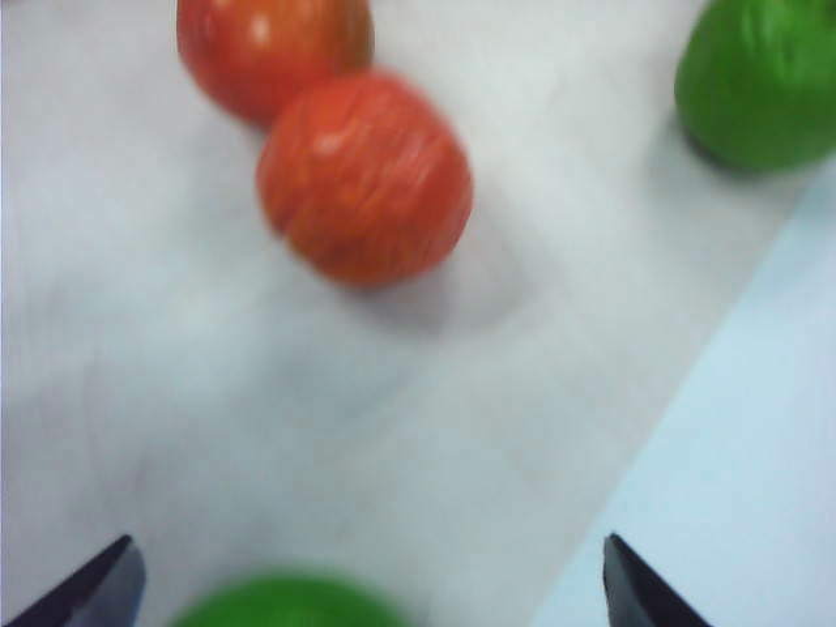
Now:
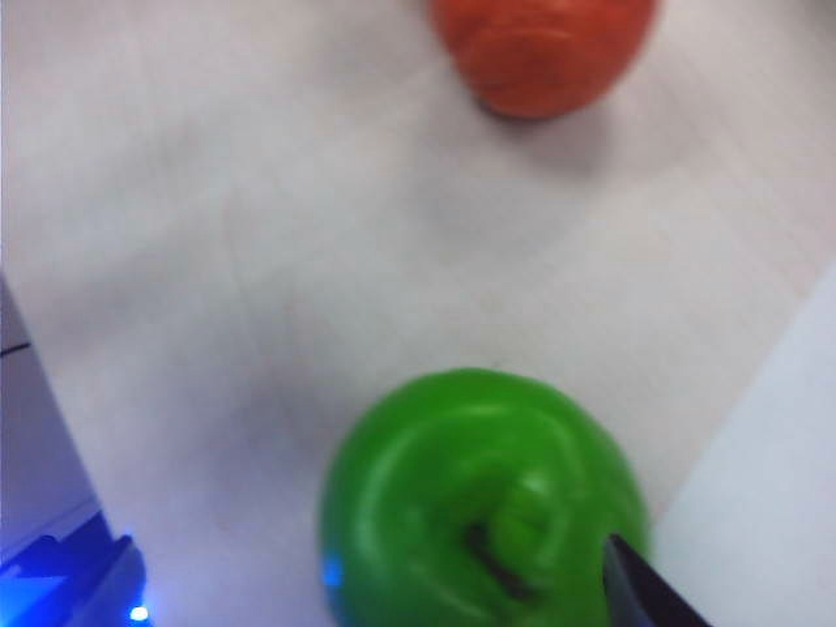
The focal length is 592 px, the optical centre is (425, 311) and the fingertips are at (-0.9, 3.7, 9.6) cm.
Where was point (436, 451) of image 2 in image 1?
out of view
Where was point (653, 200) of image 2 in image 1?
[491, 351]
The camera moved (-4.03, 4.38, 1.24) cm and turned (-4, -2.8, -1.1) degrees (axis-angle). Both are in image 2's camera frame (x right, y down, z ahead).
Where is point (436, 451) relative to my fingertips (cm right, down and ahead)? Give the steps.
In image 1: out of view, so can't triangulate
Depth by eye ≈ 13.2 cm
Right of the camera = (x - centre x) · depth / focal length = (436 - 425) · 13.2 / 592 = 0.2 cm
Down from the camera = (y - centre y) · depth / focal length = (451 - 311) · 13.2 / 592 = 3.1 cm
Offset = (right, down, depth) - fingertips = (0.2, 3.1, 13.2) - (-0.9, 3.7, 9.6) = (1.1, -0.6, 3.6) cm
If I closed now, would that point be between the fingertips? no
